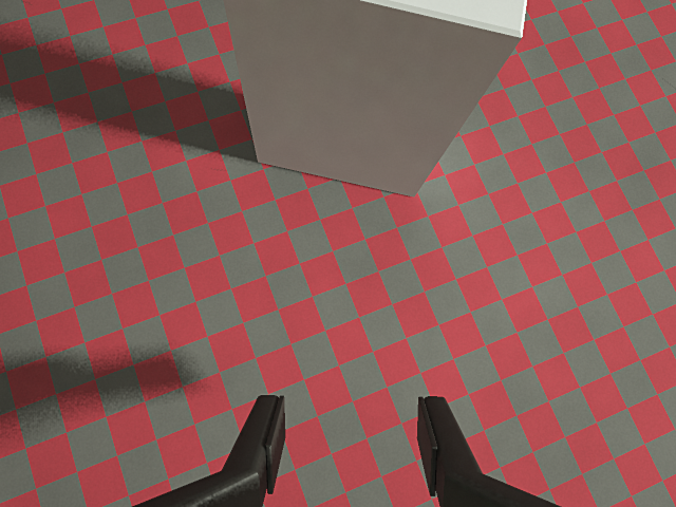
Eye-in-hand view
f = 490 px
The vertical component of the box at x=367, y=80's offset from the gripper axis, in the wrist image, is 8.3 cm up.
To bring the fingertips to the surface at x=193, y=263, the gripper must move 5.7 cm to the left, 2.6 cm up and 5.7 cm forward.
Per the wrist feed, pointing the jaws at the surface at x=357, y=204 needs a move up.
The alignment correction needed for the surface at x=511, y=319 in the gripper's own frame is 5.9 cm to the right and 0.5 cm up.
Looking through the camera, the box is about 12.0 cm away.
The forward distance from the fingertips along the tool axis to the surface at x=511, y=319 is 5.9 cm.
